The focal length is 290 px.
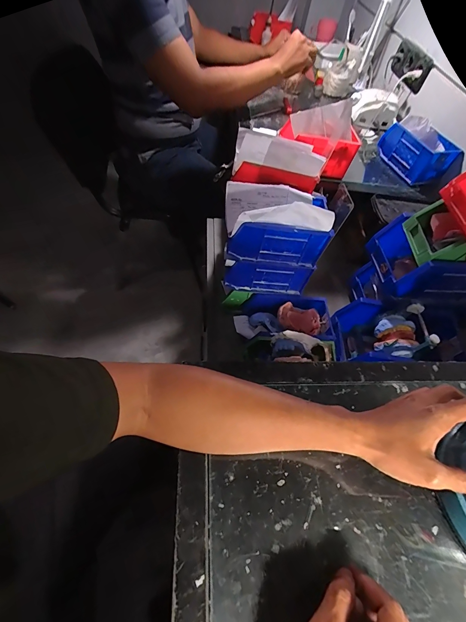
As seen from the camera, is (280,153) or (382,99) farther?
(382,99)

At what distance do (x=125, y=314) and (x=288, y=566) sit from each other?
4.448ft

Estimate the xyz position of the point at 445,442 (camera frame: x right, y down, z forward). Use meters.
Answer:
(0.250, 0.155, 0.344)

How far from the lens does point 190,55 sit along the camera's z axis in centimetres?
66.0

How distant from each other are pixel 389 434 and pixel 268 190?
0.396 m

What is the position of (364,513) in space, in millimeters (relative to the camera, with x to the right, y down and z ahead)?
(143, 219, 316)

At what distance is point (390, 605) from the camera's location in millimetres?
238

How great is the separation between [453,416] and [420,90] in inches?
37.82

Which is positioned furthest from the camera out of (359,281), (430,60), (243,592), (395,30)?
(395,30)

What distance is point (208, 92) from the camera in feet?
2.548

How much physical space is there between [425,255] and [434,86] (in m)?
0.642

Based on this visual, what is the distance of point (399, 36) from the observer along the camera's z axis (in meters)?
0.916

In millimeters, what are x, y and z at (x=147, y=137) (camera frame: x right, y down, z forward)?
(-260, -530, 889)

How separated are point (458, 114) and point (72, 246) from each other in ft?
4.878

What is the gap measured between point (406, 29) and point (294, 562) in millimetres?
1364

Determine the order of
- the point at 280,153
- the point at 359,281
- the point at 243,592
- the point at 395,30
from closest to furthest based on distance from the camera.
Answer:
1. the point at 243,592
2. the point at 280,153
3. the point at 359,281
4. the point at 395,30

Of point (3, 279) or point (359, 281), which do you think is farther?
point (3, 279)

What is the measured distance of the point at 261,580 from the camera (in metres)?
0.277

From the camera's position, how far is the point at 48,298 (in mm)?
1398

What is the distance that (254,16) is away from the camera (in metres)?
1.077

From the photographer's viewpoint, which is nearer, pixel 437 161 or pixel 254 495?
pixel 254 495

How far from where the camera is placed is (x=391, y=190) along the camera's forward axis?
2.359 feet

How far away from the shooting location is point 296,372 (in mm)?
399
